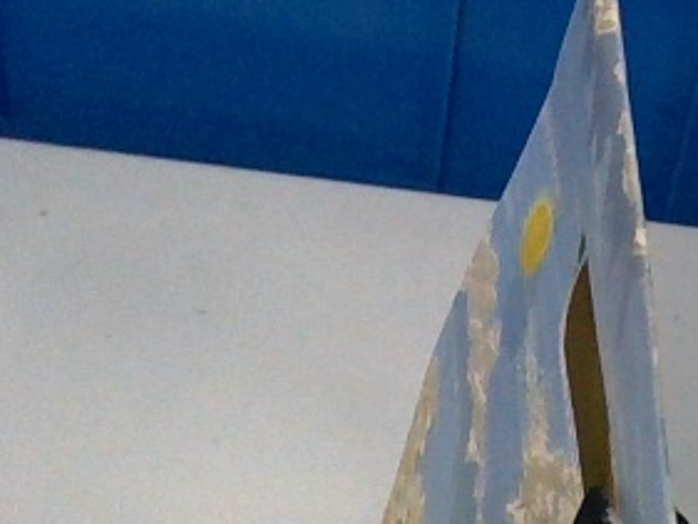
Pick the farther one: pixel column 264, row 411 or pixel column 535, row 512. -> Probably pixel column 264, row 411.
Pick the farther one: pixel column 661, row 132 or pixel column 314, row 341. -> Probably pixel column 661, row 132.
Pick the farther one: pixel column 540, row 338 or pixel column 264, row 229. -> Probably pixel column 264, row 229.
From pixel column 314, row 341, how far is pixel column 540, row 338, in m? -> Around 0.182 meters, point to point.
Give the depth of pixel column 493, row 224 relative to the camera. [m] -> Depth: 0.164 meters.
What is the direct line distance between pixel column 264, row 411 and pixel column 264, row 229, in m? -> Just about 0.078 meters.
